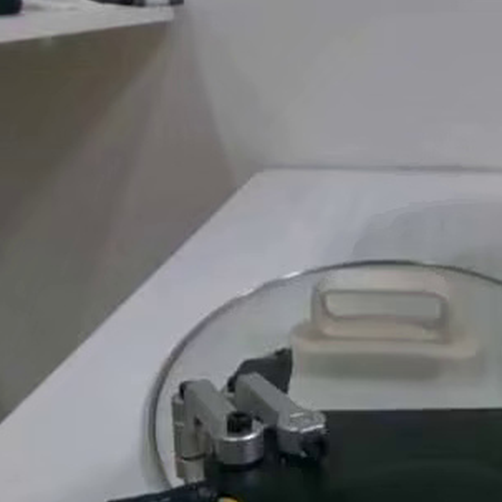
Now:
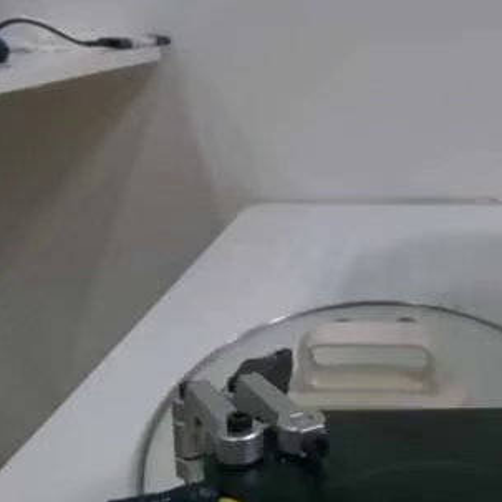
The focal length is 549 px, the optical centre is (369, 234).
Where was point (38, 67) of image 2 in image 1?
[52, 19]
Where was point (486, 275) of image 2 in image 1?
[500, 239]
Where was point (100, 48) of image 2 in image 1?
[113, 6]
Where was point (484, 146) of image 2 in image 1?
[500, 112]
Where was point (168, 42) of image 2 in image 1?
[181, 2]
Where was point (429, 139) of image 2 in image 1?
[444, 105]
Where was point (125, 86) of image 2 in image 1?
[138, 47]
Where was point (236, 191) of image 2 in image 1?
[248, 155]
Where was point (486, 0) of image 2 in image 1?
out of view
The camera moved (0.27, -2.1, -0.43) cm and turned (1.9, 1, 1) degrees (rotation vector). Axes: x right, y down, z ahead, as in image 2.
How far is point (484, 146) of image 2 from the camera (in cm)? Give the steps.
Same point in image 1: (500, 112)
Lens distortion: small
With the camera's turn undone = (500, 112) rotated by (-1.9, -1, -1) degrees = (487, 129)
Disparity in y = 129 - 146 = -17 px
Pixels from centre = 129 - 234 = -105 px
Depth = (focal length · move down - pixels from centre · move ahead) / disparity = (549 · (-2.1) - (-105) · (-0.43)) / (-17) = (-1152.9 - 45.15) / (-17) = -1198.05 / (-17) = 70.5 cm
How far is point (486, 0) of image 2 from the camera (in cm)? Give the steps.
Same point in image 1: out of view, so can't triangulate
Depth ≈ 63.2 cm
